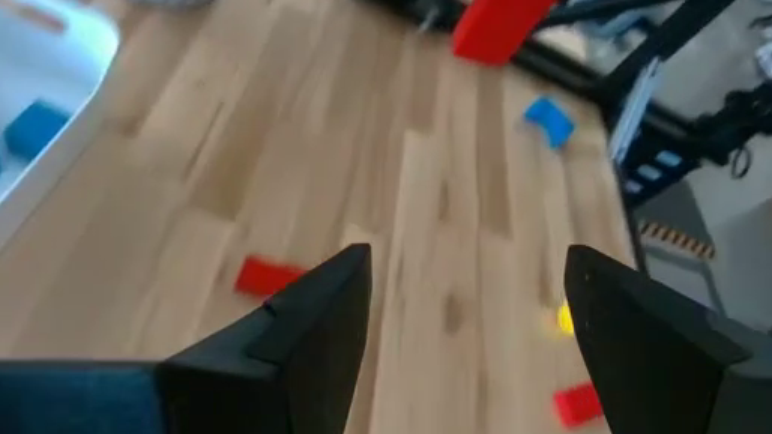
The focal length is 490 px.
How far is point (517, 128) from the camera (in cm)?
63.6
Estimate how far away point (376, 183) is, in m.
0.472
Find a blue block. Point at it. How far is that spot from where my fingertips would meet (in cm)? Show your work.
Where the fingertips would meet: pixel (478, 269), depth ≈ 11.0 cm
Blue block: pixel (36, 125), depth ≈ 31.9 cm
Forward = object depth - fingertip depth = 31.9 - 11.0 = 20.9 cm
Right of the fingertips ≈ -27.2 cm
Down from the fingertips ≈ -5.8 cm
Distance = sqrt(forward^2 + right^2 + down^2) = sqrt(20.9^2 + (-27.2)^2 + (-5.8)^2) = 34.8 cm
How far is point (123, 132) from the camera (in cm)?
37.8
